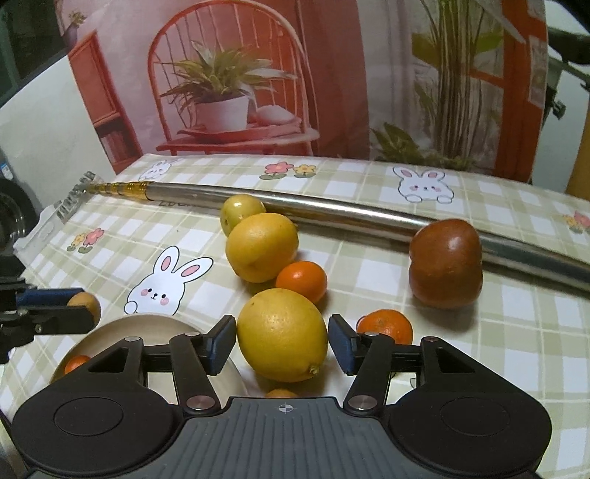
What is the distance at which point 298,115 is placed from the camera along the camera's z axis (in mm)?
536

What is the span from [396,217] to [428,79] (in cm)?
37.2

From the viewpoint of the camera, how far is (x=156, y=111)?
0.61 m

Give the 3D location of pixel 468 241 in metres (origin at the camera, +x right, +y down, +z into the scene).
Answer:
(0.120, -0.010, 0.150)

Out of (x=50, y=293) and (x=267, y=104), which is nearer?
(x=50, y=293)

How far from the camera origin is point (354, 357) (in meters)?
0.10

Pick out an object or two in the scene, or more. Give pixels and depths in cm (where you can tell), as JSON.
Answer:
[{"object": "yellow-green plum", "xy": [241, 213]}, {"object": "large lemon", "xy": [281, 333], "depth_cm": 12.6}, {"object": "small orange", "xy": [75, 362]}, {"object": "bowl", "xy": [148, 326], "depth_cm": 19.6}, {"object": "dark red-brown fruit", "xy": [444, 264], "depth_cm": 15.4}]

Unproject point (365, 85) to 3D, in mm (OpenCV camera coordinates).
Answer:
(158, -331, 438)

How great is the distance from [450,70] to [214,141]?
0.56 m

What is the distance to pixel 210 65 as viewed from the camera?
483 mm

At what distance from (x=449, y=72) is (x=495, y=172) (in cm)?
22.9

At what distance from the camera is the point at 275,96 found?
20.26 inches

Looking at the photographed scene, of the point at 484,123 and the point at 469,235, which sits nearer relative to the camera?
the point at 469,235

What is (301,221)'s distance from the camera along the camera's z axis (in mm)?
271

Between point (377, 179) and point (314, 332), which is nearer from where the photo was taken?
point (314, 332)

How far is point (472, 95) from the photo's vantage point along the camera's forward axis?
1.164 feet

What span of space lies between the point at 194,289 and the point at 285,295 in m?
0.13

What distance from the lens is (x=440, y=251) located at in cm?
15.8
